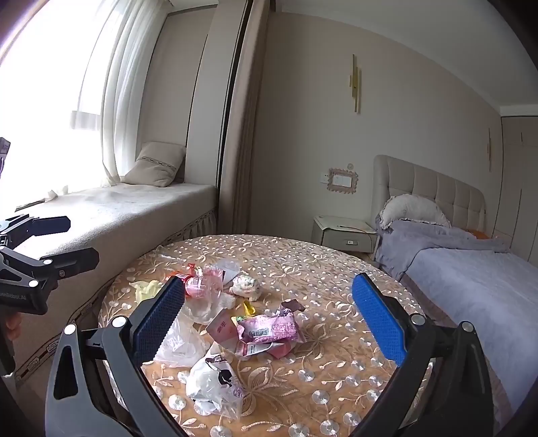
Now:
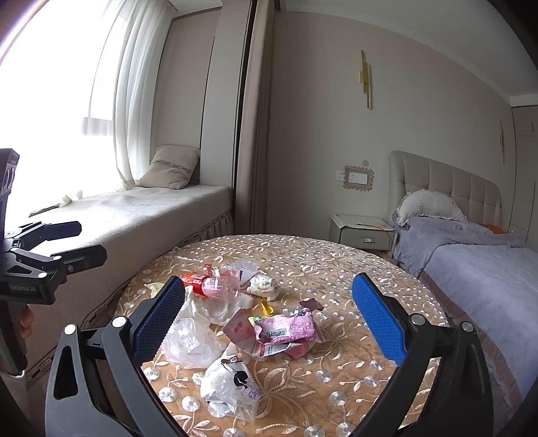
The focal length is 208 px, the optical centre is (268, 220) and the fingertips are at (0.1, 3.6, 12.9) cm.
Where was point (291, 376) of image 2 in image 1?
[274, 375]
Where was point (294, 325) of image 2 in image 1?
[275, 325]
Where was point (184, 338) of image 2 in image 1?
[169, 337]
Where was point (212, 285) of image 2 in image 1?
[195, 285]
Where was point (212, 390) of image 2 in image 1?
[197, 388]
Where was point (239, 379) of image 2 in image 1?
[223, 377]
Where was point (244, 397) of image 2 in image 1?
[228, 396]
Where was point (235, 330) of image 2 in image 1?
[218, 330]
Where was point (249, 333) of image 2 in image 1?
[232, 332]
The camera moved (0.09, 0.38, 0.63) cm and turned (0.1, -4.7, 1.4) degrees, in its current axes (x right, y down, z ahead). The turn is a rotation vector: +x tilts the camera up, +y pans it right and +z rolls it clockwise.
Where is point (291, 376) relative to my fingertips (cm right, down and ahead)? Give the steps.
Match in image 1: (274, 375)
Lens distortion: too large to triangulate
Depth by eye ≈ 22.9 cm
Right of the camera ≈ 3.3 cm
Down from the camera ≈ 22.0 cm
From the fingertips = (right, down, depth) − fingertips = (3.3, 22.0, 22.9) − (0.1, 3.6, 12.9) = (3.2, 18.4, 10.0) cm
Is that point where the fingertips would close? no
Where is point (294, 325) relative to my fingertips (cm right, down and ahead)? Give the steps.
Match in image 1: (275, 325)
Lens distortion: too large to triangulate
Depth by eye ≈ 27.3 cm
Right of the camera ≈ 3.7 cm
Down from the camera ≈ 15.2 cm
From the fingertips = (right, down, depth) − fingertips = (3.7, 15.2, 27.3) − (0.1, 3.6, 12.9) = (3.6, 11.6, 14.4) cm
Is that point where the fingertips would close? no
